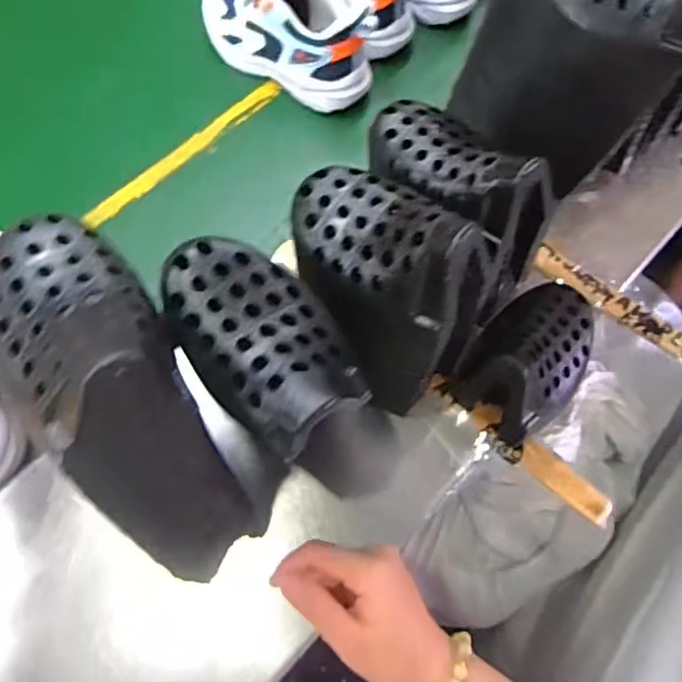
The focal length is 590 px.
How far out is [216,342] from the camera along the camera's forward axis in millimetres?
286

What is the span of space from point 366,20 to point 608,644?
747mm

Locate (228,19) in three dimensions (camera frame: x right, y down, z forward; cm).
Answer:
(-11.7, -33.5, 61.1)

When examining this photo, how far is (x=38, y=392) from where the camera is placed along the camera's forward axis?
0.25m

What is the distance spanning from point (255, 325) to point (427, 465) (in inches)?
8.59

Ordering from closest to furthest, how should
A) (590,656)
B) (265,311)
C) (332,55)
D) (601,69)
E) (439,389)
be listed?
(265,311)
(601,69)
(439,389)
(332,55)
(590,656)

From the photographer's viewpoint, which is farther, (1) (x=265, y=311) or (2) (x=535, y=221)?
(2) (x=535, y=221)

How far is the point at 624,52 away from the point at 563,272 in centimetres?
18.1

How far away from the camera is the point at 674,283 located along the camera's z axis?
1.06 meters

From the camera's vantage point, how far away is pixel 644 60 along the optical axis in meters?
0.36

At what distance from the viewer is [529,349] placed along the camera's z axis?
1.302 ft

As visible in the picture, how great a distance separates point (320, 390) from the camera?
268 mm

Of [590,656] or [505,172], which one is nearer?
[505,172]

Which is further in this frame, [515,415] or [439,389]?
[439,389]

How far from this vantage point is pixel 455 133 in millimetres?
383

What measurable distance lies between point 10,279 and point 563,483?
1.221ft

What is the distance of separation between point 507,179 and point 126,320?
0.22m

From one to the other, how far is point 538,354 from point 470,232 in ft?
0.46

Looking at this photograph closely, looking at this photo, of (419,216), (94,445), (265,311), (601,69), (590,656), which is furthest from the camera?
(590,656)

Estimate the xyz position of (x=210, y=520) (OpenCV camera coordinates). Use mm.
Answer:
(-81, 111, 366)

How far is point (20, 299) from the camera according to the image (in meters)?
0.27

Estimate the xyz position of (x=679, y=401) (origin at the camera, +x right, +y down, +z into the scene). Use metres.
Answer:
(0.550, 0.098, 0.974)

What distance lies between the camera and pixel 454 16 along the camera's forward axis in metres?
0.64
